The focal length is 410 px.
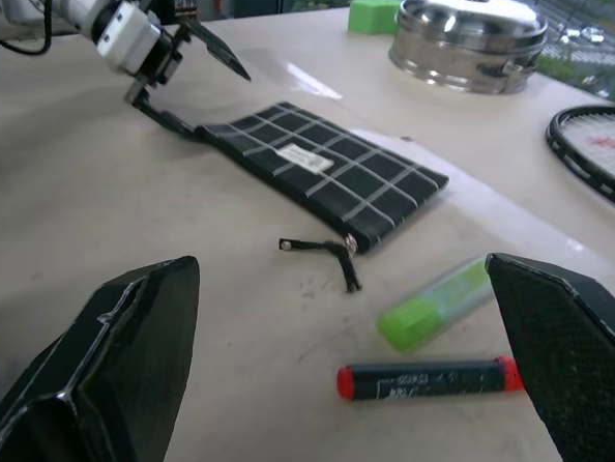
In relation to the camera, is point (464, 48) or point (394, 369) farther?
point (464, 48)

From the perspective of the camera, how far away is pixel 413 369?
0.218 m

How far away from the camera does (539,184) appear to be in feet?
1.306

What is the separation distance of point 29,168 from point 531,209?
1.437 feet

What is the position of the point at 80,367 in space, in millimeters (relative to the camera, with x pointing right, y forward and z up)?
(-32, 57, -19)

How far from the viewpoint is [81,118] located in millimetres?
396

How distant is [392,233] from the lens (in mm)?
319

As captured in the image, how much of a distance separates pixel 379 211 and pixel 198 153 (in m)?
0.173

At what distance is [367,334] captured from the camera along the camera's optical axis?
0.245m

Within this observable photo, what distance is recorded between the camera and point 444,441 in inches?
7.91

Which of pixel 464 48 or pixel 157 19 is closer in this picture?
pixel 157 19

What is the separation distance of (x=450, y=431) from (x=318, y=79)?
46.0 cm

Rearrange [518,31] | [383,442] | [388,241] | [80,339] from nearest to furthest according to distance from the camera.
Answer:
1. [80,339]
2. [383,442]
3. [388,241]
4. [518,31]

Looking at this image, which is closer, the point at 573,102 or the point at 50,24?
the point at 50,24

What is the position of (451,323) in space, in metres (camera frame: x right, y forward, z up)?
(0.090, 0.256, -0.058)

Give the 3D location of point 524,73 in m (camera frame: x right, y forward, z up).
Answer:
(0.305, 0.574, 0.222)

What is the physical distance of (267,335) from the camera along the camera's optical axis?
235mm

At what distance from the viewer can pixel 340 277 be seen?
0.902 ft

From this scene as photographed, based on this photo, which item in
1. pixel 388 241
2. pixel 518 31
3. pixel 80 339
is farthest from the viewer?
pixel 518 31

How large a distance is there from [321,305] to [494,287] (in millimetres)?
163

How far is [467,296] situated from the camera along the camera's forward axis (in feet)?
0.863

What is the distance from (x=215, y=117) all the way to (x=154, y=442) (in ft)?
1.314

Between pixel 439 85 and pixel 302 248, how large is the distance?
0.409m
